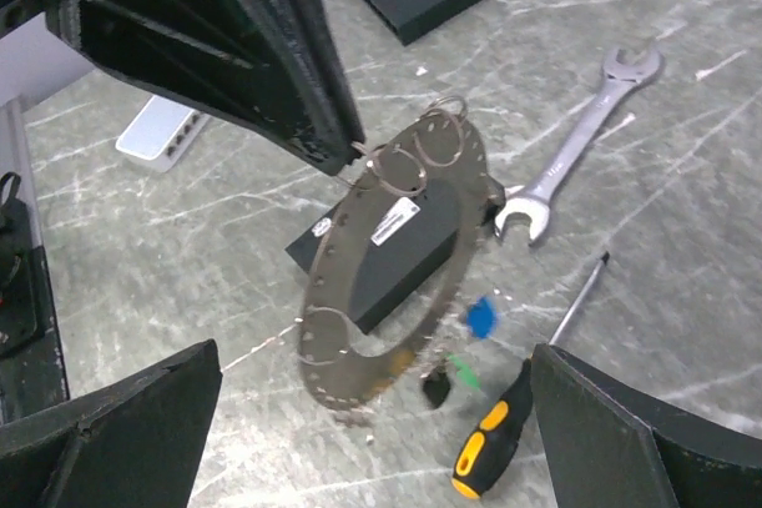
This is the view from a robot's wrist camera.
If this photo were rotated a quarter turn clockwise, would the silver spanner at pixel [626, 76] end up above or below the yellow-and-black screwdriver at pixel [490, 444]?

below

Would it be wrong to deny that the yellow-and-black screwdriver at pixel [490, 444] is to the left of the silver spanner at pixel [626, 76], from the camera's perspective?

yes

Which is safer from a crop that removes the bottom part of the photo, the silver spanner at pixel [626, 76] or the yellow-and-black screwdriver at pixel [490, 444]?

the silver spanner

